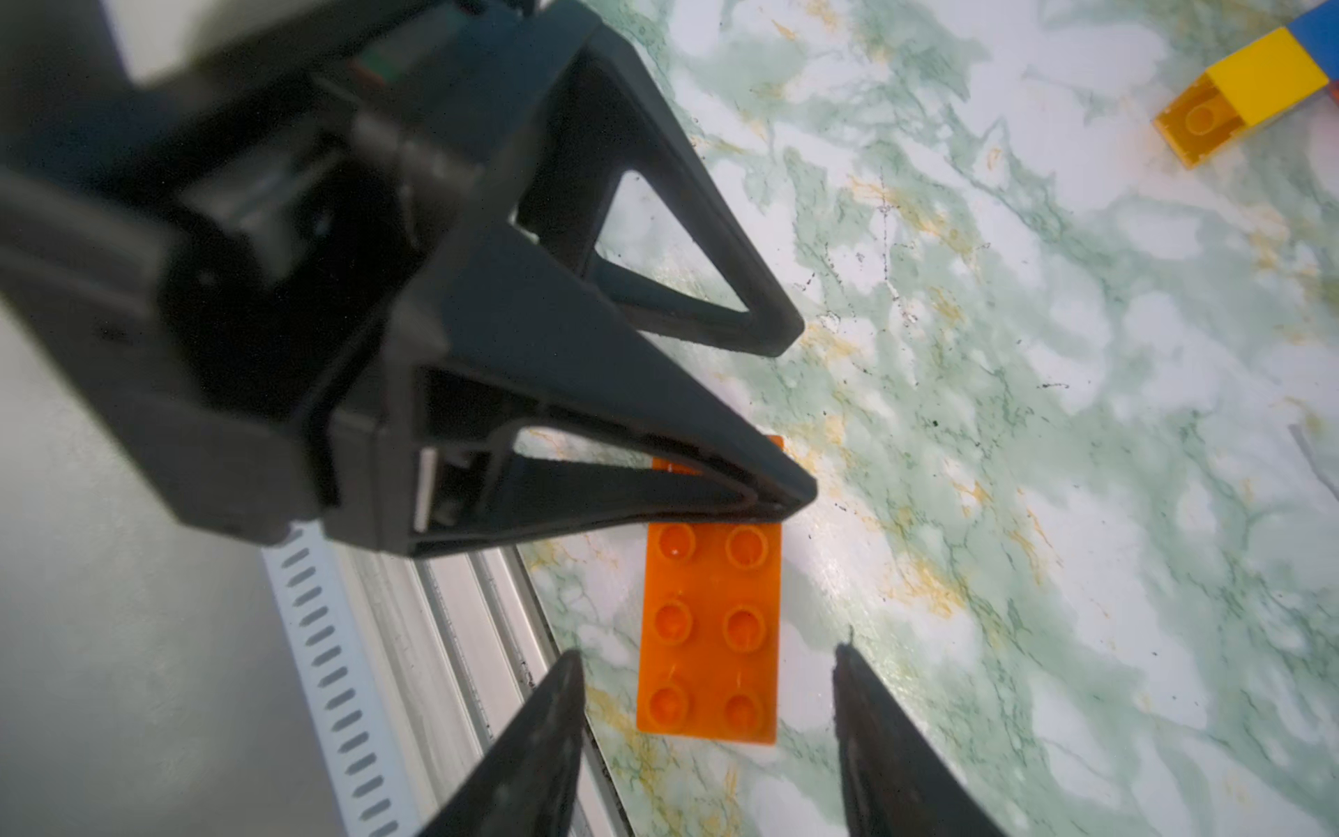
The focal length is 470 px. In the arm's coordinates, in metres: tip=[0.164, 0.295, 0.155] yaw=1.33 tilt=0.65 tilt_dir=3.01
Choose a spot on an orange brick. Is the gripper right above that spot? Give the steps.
Orange brick: pixel (713, 565)
Spot straight below the gripper: (721, 665)
Offset right in the image ≈ -0.001 m
Offset up in the image ≈ 0.019 m
Image right, in the arm's axes = (cos(yaw), sin(yaw)) = (cos(1.33), sin(1.33)) = (0.238, 0.971)
Image up, in the arm's axes = (-sin(yaw), cos(yaw)) = (-0.971, 0.238)
Move = offset right · image right + offset up · image up = -0.001 · (0.238, 0.971) + 0.019 · (-0.971, 0.238) = (-0.019, 0.004) m
Target = tip + move = (0.164, 0.295) + (-0.019, 0.004) = (0.145, 0.299) m
Distance to move = √((-0.019)² + 0.004²) = 0.019 m
Lined up (within 0.02 m)? 0.019 < 0.02, so yes
